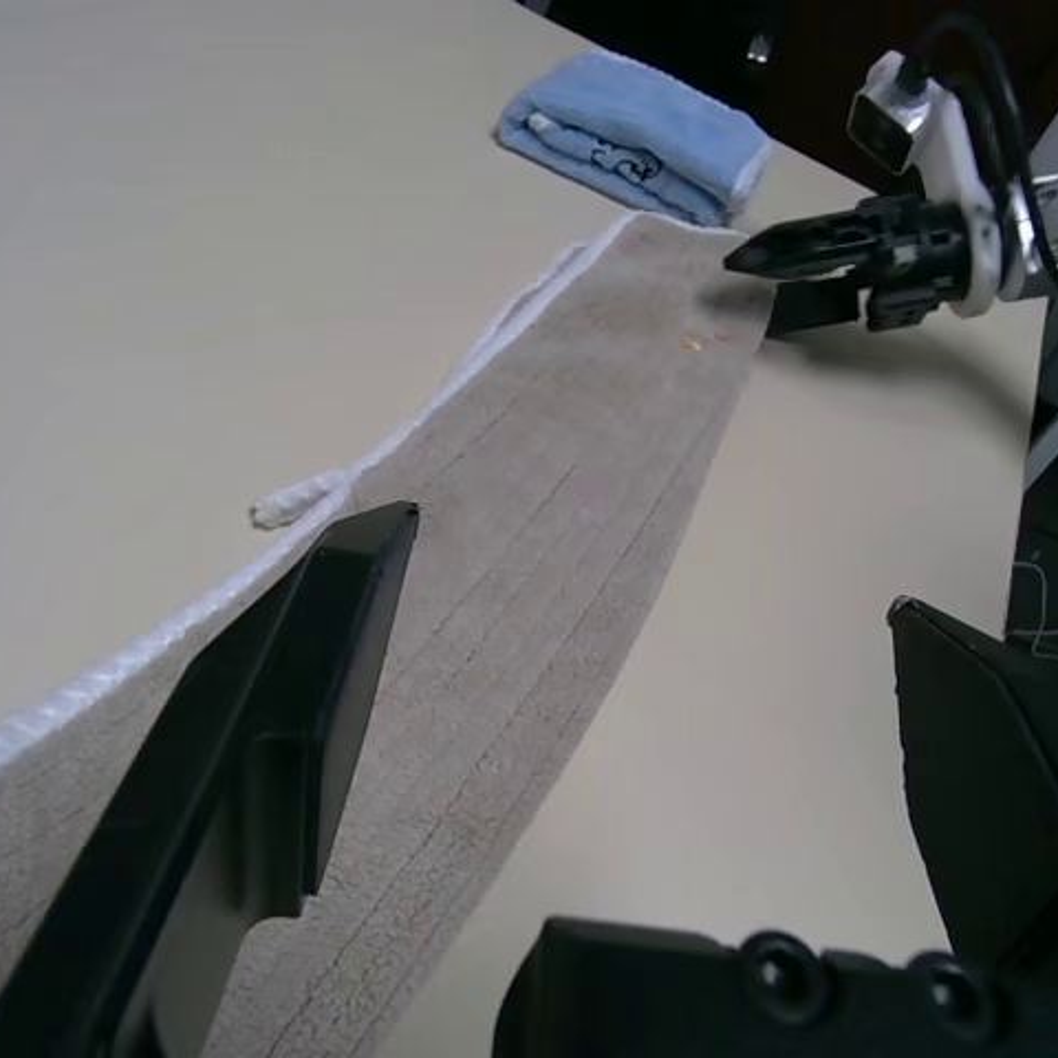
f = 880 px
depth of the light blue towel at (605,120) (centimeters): 46
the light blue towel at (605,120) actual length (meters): 0.13
